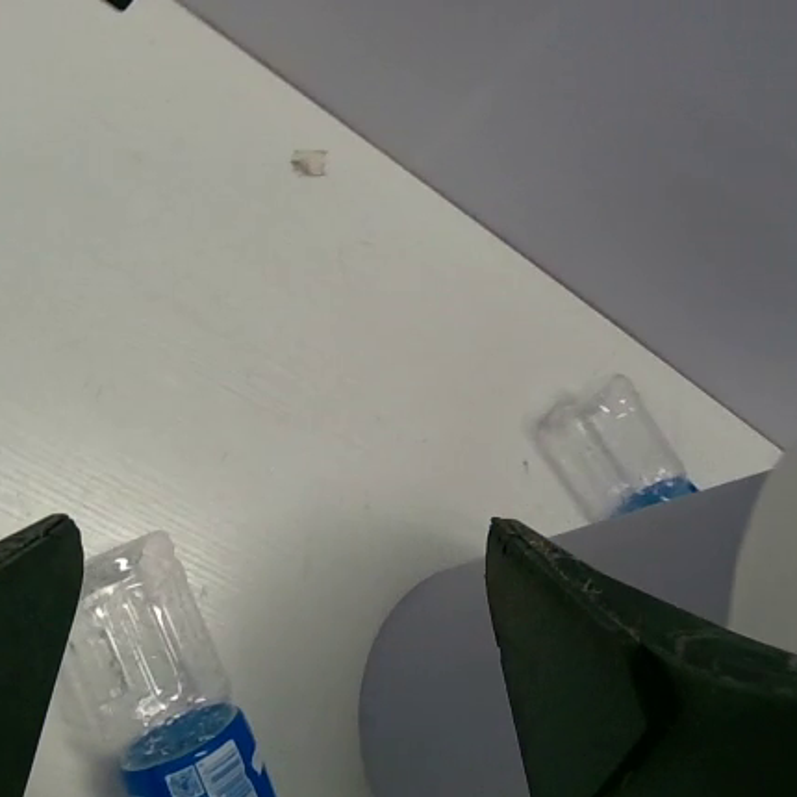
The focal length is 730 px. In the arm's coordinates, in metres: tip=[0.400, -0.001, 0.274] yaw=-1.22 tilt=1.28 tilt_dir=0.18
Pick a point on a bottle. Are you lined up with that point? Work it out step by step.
Bottle: at (145, 662)
Going straight down, the gripper lands at: (57, 639)
Gap right in the picture ~ 0.045 m
Gap up in the picture ~ -0.009 m
Picture right, in the arm's axes = (cos(yaw), sin(yaw)) = (cos(-1.22), sin(-1.22)) = (0.344, -0.939)
Picture up, in the arm's axes = (-sin(yaw), cos(yaw)) = (0.939, 0.344)
Move = gap right * picture right + gap up * picture up = 0.045 * (0.344, -0.939) + (-0.009) * (0.939, 0.344) = (0.007, -0.045) m
Target = tip + move = (0.400, -0.001) + (0.007, -0.045) = (0.407, -0.046) m
Length of the move = sqrt(0.007**2 + (-0.045)**2) = 0.046 m
Lined up (within 0.02 m)? 0.046 >= 0.02, so no
